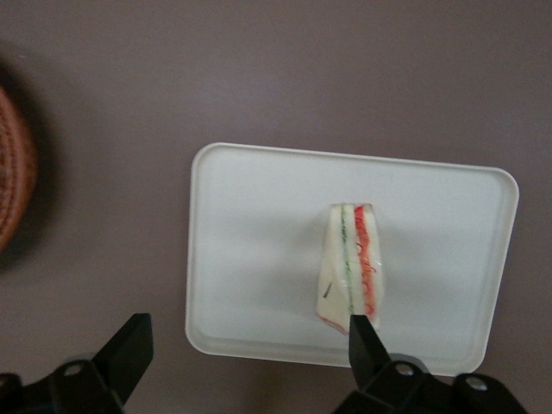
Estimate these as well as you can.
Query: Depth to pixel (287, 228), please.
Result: 40.2 cm
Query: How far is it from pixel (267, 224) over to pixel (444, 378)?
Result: 29.6 cm
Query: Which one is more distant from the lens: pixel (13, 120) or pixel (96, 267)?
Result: pixel (96, 267)
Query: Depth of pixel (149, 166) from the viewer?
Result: 39.5 cm
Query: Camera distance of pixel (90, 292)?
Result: 42.3 cm
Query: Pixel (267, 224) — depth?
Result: 40.2 cm
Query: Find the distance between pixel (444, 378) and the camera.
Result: 42.0 cm
